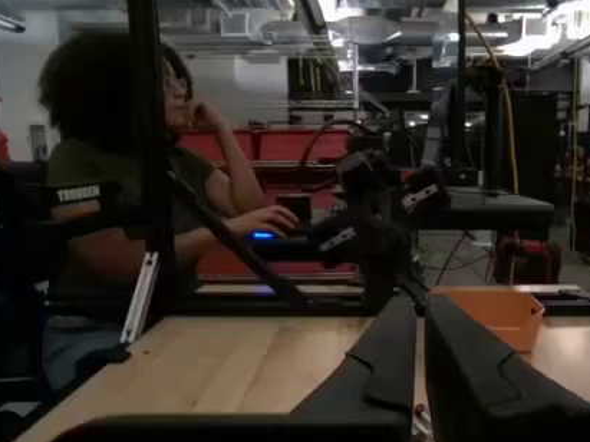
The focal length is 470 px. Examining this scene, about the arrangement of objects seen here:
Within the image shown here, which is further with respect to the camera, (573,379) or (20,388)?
(20,388)

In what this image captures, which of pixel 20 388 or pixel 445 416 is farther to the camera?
pixel 20 388

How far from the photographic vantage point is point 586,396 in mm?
464

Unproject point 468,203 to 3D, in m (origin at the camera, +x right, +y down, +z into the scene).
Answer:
(0.463, -0.048, 1.201)

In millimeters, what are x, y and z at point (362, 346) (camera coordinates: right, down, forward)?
(11, 21, 76)

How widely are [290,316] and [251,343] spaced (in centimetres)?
11.8

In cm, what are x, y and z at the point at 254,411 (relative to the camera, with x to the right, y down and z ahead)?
(-4.1, 19.9, 49.3)

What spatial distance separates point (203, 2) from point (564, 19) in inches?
140.04

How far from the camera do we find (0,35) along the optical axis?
15.715 feet

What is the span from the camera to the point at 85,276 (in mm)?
877

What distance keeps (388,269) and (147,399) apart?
39.3 centimetres

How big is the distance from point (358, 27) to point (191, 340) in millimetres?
4461

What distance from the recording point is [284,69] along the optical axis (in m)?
4.71

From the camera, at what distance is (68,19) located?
4.83 meters

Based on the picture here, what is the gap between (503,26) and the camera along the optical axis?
4.53m

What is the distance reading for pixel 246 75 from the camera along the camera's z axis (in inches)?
187.73

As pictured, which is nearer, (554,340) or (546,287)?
(554,340)

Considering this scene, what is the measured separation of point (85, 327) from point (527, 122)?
2.00 metres

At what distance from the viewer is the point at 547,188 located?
7.000ft

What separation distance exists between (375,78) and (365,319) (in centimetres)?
438.1

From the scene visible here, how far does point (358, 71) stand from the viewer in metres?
4.66

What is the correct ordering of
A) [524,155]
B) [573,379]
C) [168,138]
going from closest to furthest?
[573,379] < [168,138] < [524,155]

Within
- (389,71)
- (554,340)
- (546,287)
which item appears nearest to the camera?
(554,340)
